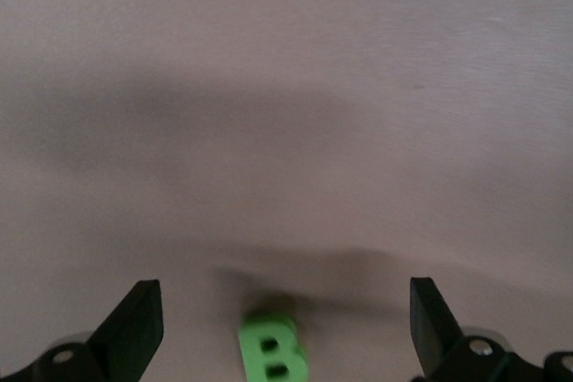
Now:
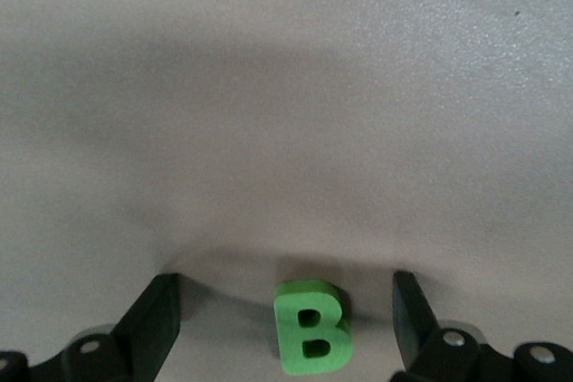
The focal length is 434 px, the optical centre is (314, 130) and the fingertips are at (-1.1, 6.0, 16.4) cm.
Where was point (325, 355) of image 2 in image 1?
[285, 378]
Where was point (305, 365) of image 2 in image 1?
out of view
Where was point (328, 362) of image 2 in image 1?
out of view
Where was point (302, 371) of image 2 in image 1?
out of view
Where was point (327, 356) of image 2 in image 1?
[287, 379]
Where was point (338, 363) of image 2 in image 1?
out of view
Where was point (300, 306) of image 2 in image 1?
[261, 335]
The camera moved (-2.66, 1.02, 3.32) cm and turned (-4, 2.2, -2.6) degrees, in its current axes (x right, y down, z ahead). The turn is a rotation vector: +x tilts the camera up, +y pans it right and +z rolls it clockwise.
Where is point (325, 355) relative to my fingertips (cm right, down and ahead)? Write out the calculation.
Match in image 1: (285, 378)
Lens distortion: small
Corrected for the turn = (285, 378) rotated by (4, -2.2, 2.6) degrees = (259, 338)
Shift in x = 259 - 325 = -66 px
Pixels from centre = 259 - 314 = -55 px
Depth = (focal length · move right - pixels from centre · move ahead) / shift = (434 · (-2.66) - (-55) · 3.32) / (-66) = (-1154.44 - (-182.6)) / (-66) = -971.84 / (-66) = 14.7 cm
Right of the camera = (x - centre x) · depth / focal length = (325 - 314) · 14.7 / 434 = 0.4 cm
Down from the camera = (y - centre y) · depth / focal length = (355 - 130) · 14.7 / 434 = 7.6 cm
From the fingertips = (right, down, depth) - fingertips = (0.4, 7.6, 14.7) - (-1.1, 6.0, 16.4) = (1.5, 1.6, -1.7) cm
Between the fingers? maybe
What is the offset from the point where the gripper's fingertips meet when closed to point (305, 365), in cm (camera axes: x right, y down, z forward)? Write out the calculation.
Match in image 1: out of view, so can't triangulate
Depth by eye ≈ 14.7 cm
Right of the camera = (x - centre x) · depth / focal length = (305 - 314) · 14.7 / 434 = -0.3 cm
Down from the camera = (y - centre y) · depth / focal length = (365 - 130) · 14.7 / 434 = 8.0 cm
From the fingertips = (right, down, depth) - fingertips = (-0.3, 8.0, 14.7) - (-1.1, 6.0, 16.4) = (0.8, 2.0, -1.7) cm
Between the fingers? no
